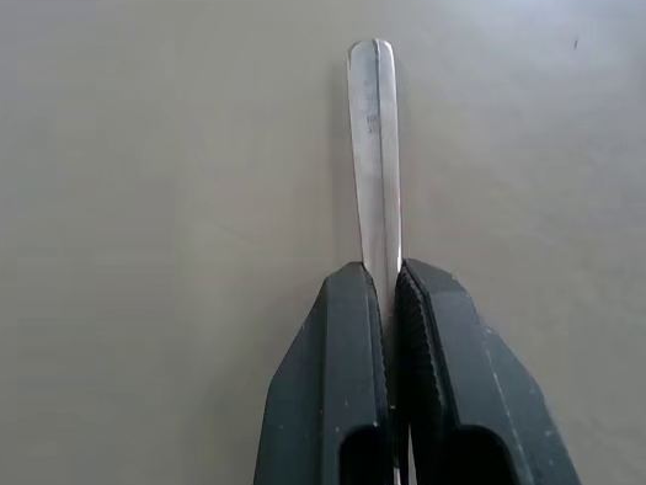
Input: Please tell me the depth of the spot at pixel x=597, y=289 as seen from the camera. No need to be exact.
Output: It's about 107 mm away.
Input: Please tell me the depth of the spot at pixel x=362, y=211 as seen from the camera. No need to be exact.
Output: It's about 107 mm away.
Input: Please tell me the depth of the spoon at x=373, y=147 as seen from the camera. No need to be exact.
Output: It's about 116 mm away.
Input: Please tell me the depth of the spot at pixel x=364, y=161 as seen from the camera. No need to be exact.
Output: It's about 114 mm away.
